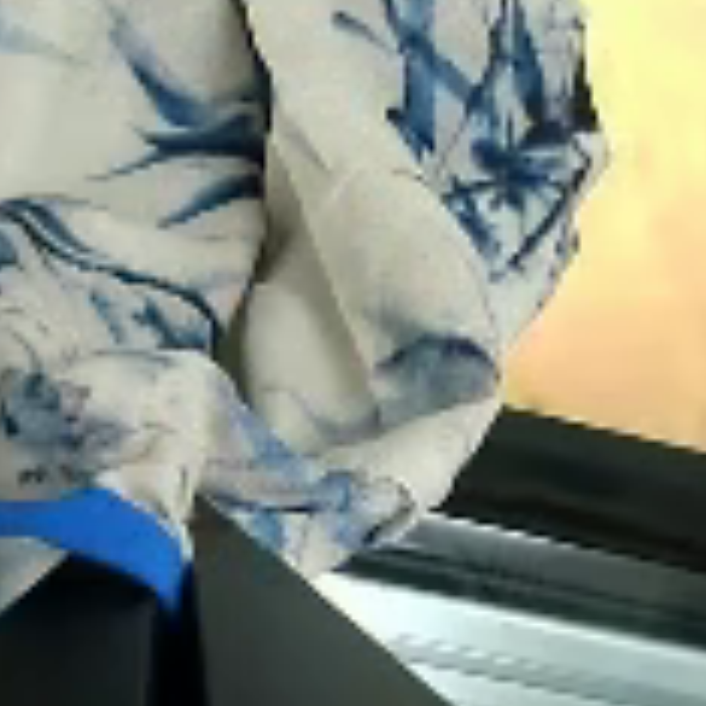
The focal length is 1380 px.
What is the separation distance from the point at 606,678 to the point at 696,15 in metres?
0.19

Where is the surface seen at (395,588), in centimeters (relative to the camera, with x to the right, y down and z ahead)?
(1.2, 6.8, 40.1)

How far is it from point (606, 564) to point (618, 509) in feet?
0.06

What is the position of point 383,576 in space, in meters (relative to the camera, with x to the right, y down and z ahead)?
(0.008, 0.064, 0.402)

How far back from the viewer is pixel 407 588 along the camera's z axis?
403mm

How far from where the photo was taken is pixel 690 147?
36.6 cm

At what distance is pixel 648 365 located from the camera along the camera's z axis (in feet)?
1.26

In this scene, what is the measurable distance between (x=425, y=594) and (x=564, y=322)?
0.09m

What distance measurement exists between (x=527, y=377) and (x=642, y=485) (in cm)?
4.9

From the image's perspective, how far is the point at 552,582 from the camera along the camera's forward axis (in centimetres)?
41.0

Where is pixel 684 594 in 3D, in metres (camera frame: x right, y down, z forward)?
(0.095, 0.070, 0.416)

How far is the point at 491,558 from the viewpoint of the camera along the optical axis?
0.41 metres

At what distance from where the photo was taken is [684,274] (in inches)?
14.85

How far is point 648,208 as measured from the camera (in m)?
0.37

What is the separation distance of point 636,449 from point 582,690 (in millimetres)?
79

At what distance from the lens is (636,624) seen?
1.371ft

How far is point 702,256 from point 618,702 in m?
0.14

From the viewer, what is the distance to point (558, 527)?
404 millimetres
